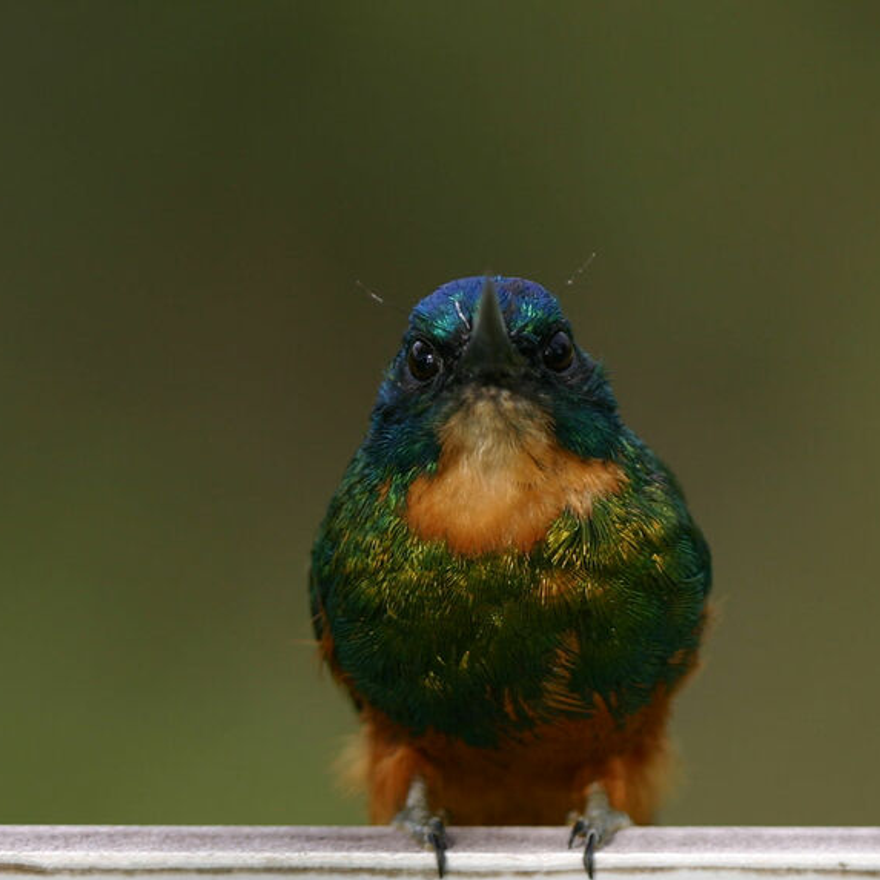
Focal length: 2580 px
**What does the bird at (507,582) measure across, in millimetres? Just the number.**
51

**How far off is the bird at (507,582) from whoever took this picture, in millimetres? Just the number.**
322

